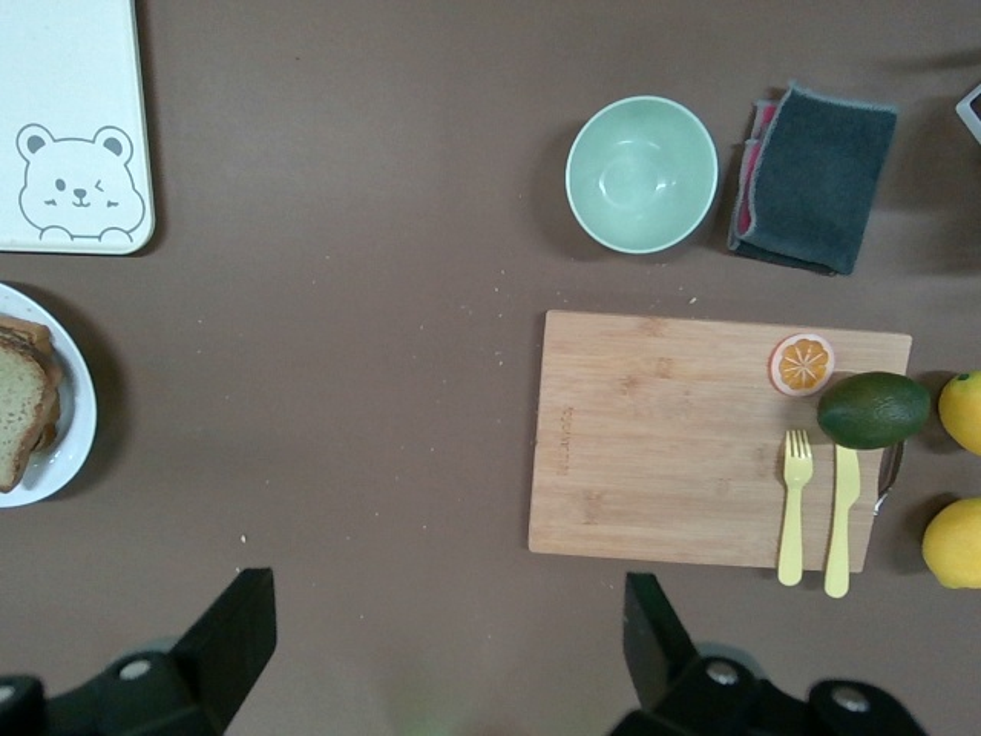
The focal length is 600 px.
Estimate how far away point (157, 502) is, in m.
0.60
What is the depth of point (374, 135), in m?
0.52
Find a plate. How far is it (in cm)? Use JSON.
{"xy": [52, 466], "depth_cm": 56.6}
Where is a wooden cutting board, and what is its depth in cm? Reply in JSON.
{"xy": [666, 420], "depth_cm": 55.0}
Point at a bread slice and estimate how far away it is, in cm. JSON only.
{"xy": [28, 394], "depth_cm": 52.1}
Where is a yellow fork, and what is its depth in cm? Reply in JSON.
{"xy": [799, 460], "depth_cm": 54.3}
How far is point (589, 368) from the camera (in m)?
0.54
